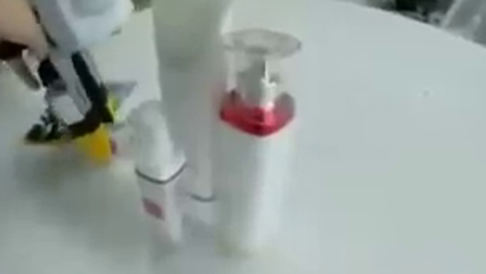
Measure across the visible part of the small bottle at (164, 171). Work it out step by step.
Physical size ≈ 3.3 cm
Endpoints: (136, 177), (185, 168)
Apparent size = sqrt((185 - 136)^2 + (177 - 168)^2) = 50 px
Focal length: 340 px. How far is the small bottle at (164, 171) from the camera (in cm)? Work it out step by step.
Depth = focal length * physical size / apparent size = 340 * 3.3 / 50 = 22.4 cm
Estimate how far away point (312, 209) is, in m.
0.30
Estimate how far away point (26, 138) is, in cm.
39.7
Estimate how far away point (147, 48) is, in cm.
61.8
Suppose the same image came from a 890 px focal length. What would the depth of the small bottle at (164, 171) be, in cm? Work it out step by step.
Depth = focal length * physical size / apparent size = 890 * 3.3 / 50 = 58.7 cm
